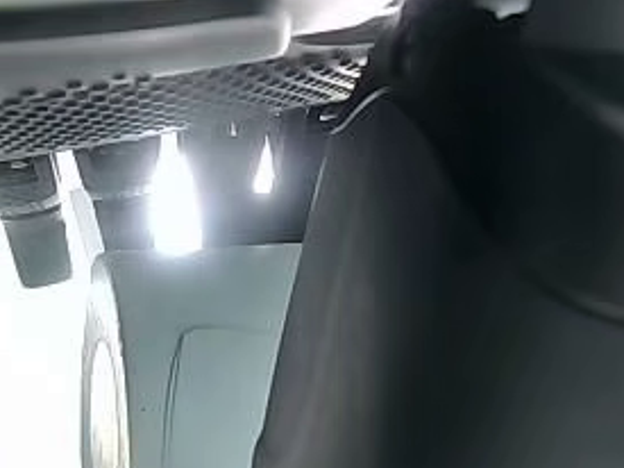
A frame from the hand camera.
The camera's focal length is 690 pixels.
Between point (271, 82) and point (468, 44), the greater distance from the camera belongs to point (271, 82).
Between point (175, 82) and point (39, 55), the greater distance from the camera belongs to point (175, 82).
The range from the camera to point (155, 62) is 6.6 cm.
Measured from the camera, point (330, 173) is 7.6 cm away.
